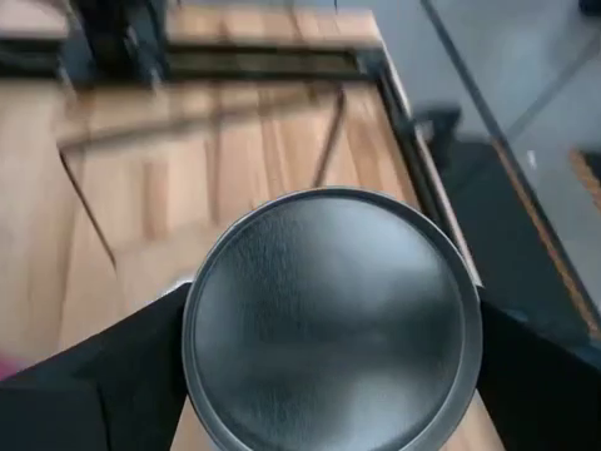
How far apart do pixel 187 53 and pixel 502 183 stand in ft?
5.18

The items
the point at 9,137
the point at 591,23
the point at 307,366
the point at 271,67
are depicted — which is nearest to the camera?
the point at 307,366

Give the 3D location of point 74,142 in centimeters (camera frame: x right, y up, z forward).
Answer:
(-26.6, 9.8, 47.1)

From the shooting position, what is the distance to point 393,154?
0.54 metres

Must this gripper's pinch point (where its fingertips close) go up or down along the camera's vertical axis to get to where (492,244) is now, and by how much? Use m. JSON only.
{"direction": "down", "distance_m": 0.056}

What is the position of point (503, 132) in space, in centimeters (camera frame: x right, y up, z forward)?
(98.5, 45.1, 197.8)

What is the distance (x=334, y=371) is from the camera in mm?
94

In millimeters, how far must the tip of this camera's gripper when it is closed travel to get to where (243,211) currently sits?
357

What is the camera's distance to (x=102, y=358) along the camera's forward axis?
0.07 meters

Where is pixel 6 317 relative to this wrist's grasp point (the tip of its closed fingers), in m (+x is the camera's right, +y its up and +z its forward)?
(-0.273, -0.064, 0.249)

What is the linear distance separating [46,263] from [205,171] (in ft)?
0.63

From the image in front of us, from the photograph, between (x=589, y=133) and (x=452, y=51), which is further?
(x=452, y=51)

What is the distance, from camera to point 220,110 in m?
0.54

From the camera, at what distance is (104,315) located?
373 millimetres

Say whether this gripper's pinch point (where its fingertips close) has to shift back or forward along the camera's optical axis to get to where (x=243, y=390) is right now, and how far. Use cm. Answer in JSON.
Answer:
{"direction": "back", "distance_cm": 1.9}

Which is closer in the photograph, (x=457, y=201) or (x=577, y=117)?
(x=457, y=201)

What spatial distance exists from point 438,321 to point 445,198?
0.42 meters

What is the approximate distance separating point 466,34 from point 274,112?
2387mm

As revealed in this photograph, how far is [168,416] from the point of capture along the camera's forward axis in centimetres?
8.3

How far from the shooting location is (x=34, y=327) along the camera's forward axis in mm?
357

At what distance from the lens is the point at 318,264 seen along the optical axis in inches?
3.88

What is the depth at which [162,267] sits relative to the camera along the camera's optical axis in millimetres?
359

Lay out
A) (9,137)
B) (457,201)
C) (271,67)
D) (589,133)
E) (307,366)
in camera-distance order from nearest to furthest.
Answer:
(307,366), (9,137), (271,67), (457,201), (589,133)

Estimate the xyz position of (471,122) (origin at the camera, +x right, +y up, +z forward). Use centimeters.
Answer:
(83.4, 50.4, 199.4)

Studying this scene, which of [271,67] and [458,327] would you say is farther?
[271,67]

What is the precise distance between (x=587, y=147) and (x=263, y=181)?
2135 millimetres

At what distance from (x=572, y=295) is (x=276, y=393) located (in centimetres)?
174.7
